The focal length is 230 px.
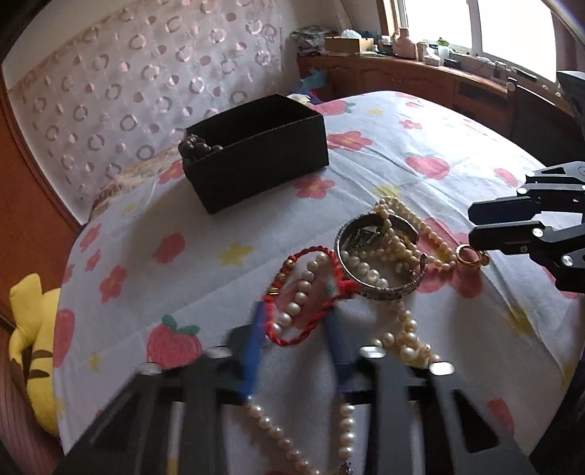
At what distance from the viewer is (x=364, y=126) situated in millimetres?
282

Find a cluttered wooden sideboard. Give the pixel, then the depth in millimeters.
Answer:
(410, 73), 1010 millimeters

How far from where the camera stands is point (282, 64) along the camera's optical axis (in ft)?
5.658

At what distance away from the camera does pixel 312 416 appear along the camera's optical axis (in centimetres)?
9.2

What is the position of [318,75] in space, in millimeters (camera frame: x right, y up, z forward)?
(206, 1321, 1560)

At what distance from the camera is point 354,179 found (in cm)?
20.6

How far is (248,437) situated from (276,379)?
39 mm

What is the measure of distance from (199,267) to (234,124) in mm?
193

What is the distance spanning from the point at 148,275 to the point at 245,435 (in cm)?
15.4

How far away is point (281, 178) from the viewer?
0.215 meters

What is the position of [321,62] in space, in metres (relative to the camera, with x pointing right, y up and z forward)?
(0.232, 1.487, 1.563)

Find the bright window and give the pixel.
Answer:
(513, 25)

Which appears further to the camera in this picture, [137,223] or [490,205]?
[137,223]

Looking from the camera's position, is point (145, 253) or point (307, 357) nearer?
point (307, 357)

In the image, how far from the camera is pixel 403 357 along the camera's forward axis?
0.098 meters

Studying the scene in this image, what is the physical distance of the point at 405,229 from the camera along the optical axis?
0.140 m

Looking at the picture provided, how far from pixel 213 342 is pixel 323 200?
13.7 cm

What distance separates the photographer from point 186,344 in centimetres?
13.0

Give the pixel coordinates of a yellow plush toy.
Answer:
(33, 344)

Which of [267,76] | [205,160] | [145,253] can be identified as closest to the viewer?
[205,160]
